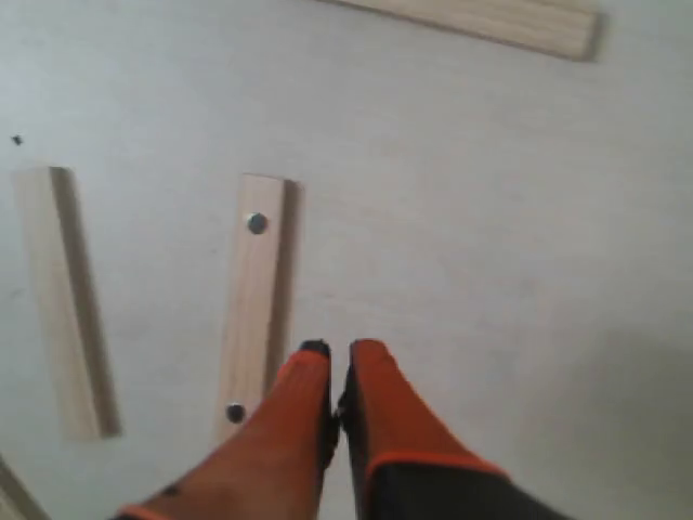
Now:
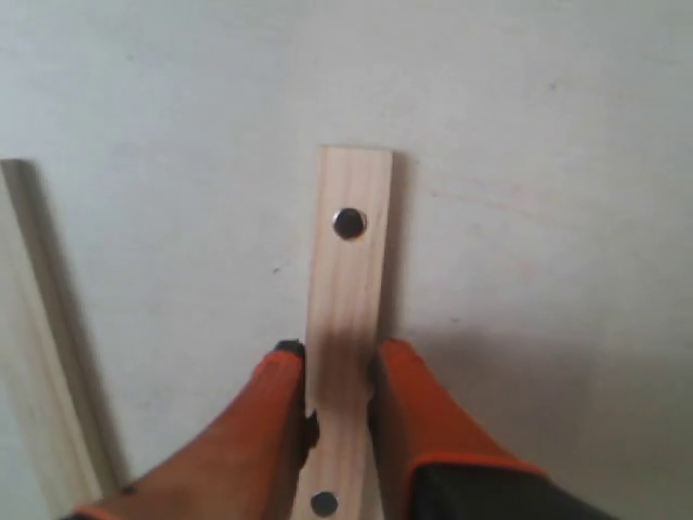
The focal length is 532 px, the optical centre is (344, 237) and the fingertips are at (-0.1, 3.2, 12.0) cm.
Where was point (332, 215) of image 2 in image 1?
[247, 217]
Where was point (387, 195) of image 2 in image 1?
[281, 208]
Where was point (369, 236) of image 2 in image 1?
[269, 233]
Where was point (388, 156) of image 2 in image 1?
[282, 183]
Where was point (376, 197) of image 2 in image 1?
[274, 208]
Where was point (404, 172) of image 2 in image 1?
[293, 192]
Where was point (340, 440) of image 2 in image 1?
[247, 366]
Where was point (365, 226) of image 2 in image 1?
[267, 226]
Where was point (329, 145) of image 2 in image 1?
[246, 173]
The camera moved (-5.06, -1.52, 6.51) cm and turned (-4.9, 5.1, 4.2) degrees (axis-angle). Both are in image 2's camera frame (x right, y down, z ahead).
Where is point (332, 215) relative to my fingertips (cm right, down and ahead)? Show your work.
Same point in image 1: (247, 217)
Lens distortion: small
Corrected for the turn = (247, 217) rotated by (4.9, -5.1, -4.2) degrees = (193, 179)
Shift in x = 193 − 332 = -139 px
Pixels from centre = 193 − 344 = -151 px
Depth = (focal length × move right − pixels from centre × move ahead) ÷ shift = (532 × (-5.06) − (-151) × 6.51) ÷ (-139) = (-2691.92 − (-983.01)) ÷ (-139) = -1708.91 ÷ (-139) = 12.3 cm
Right of the camera = (x − centre x) × depth ÷ focal length = (332 − 344) × 12.3 ÷ 532 = -0.3 cm
Down from the camera = (y − centre y) × depth ÷ focal length = (215 − 237) × 12.3 ÷ 532 = -0.5 cm
Offset = (right, down, depth) − fingertips = (-0.3, -0.5, 12.3) − (-0.1, 3.2, 12.0) = (-0.2, -3.7, 0.3) cm
If I closed now, would that point be between the fingertips? no
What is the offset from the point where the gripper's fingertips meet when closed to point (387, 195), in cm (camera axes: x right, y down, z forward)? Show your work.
Same point in image 1: (281, 208)
Lens distortion: small
Corrected for the turn = (281, 208) rotated by (4.9, -5.1, -4.2) degrees = (228, 168)
Shift in x = 228 − 387 = -159 px
Pixels from centre = 228 − 344 = -116 px
Depth = (focal length × move right − pixels from centre × move ahead) ÷ shift = (532 × (-5.06) − (-116) × 6.51) ÷ (-159) = (-2691.92 − (-755.16)) ÷ (-159) = -1936.76 ÷ (-159) = 12.2 cm
Right of the camera = (x − centre x) × depth ÷ focal length = (387 − 344) × 12.2 ÷ 532 = 1.0 cm
Down from the camera = (y − centre y) × depth ÷ focal length = (195 − 237) × 12.2 ÷ 532 = -1.0 cm
Offset = (right, down, depth) − fingertips = (1.0, -1.0, 12.2) − (-0.1, 3.2, 12.0) = (1.1, -4.2, 0.2) cm
If I closed now, would that point be between the fingertips? no
